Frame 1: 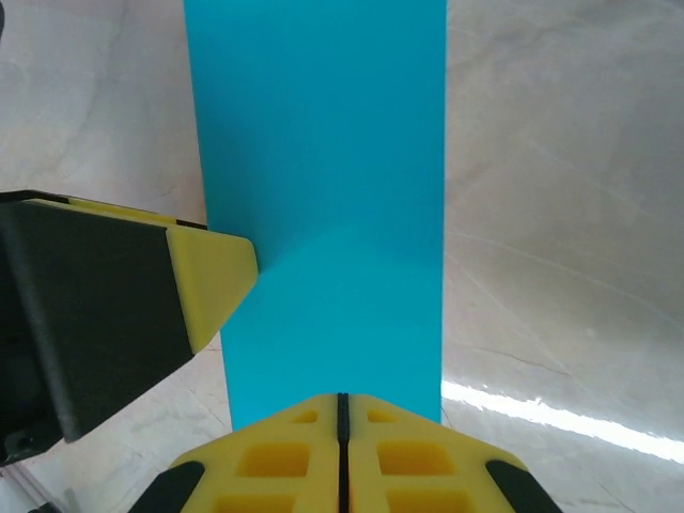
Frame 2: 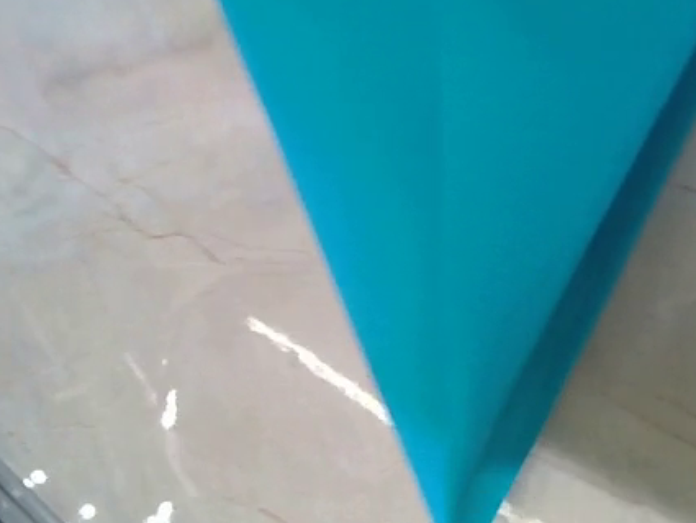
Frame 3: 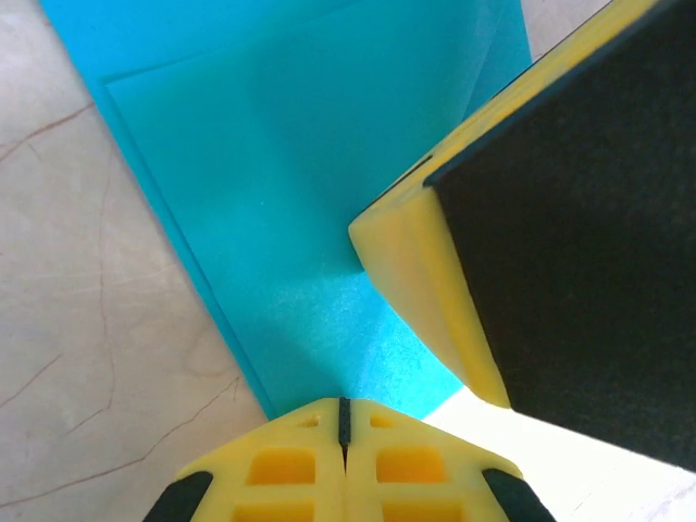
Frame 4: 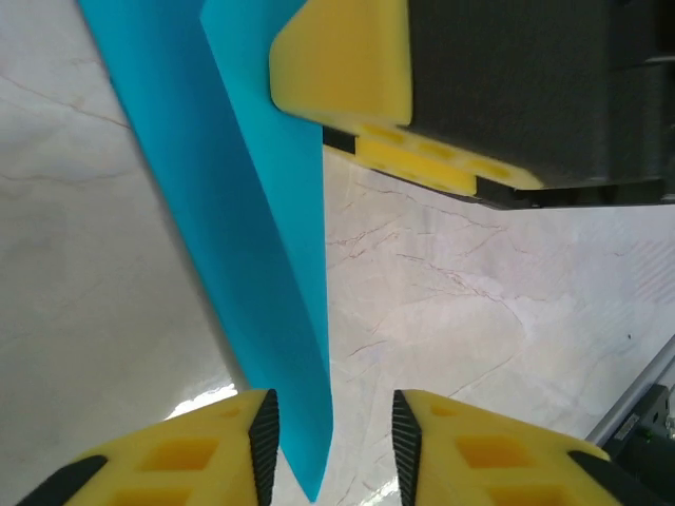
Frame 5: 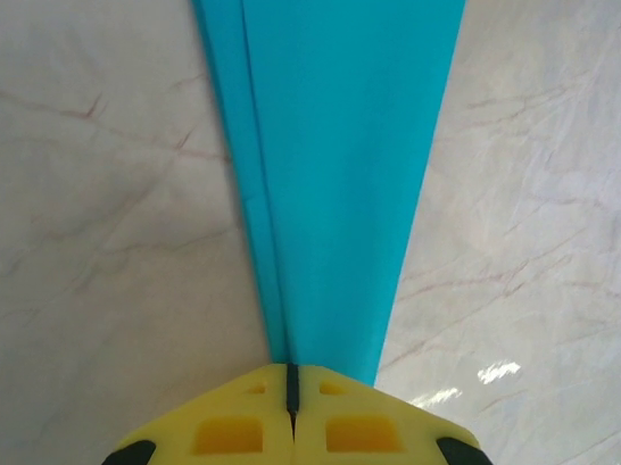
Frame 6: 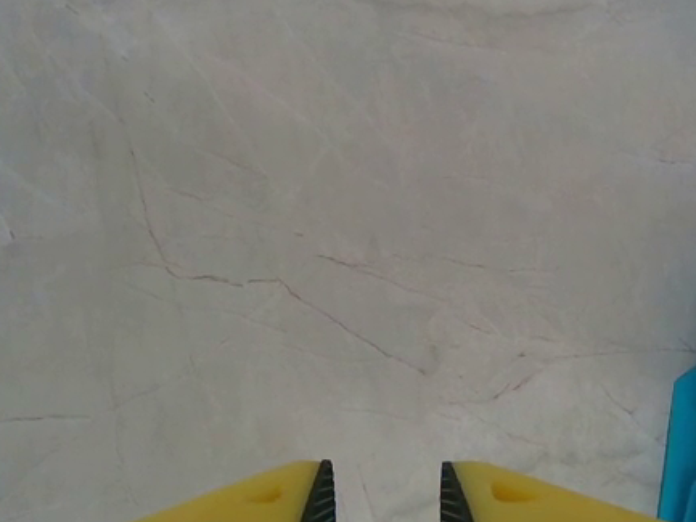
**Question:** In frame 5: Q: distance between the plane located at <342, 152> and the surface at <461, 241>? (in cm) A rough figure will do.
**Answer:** 4 cm

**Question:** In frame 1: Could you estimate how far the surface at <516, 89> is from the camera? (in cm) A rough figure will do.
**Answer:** 10 cm

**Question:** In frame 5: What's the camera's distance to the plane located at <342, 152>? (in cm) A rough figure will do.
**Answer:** 9 cm

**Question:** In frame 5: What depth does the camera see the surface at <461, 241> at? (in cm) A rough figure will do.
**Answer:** 11 cm

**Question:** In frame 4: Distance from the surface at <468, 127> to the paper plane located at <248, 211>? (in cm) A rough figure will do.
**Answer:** 6 cm

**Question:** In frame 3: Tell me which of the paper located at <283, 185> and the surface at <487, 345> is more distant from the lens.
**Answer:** The paper located at <283, 185>

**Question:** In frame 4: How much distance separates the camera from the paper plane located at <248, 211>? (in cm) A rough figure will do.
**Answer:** 10 cm

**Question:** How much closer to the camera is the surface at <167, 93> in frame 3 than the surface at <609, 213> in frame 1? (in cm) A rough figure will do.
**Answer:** 3 cm

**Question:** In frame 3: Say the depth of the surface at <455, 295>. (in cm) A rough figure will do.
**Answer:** 5 cm

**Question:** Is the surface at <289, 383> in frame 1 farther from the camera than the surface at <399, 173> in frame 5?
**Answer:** Yes

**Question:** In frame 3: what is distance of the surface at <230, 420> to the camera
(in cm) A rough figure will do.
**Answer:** 8 cm

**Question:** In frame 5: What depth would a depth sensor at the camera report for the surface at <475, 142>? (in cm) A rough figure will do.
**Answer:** 10 cm

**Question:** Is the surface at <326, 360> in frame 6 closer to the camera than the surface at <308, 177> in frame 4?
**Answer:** No

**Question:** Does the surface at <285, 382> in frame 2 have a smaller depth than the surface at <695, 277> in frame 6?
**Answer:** Yes

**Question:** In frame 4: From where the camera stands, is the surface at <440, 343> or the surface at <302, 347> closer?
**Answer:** The surface at <302, 347>

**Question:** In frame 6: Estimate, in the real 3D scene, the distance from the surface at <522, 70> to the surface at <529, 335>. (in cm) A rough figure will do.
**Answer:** 11 cm

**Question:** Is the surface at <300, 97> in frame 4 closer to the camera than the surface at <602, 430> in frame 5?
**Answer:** Yes

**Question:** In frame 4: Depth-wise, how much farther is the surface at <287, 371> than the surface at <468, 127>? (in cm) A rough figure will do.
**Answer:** 4 cm

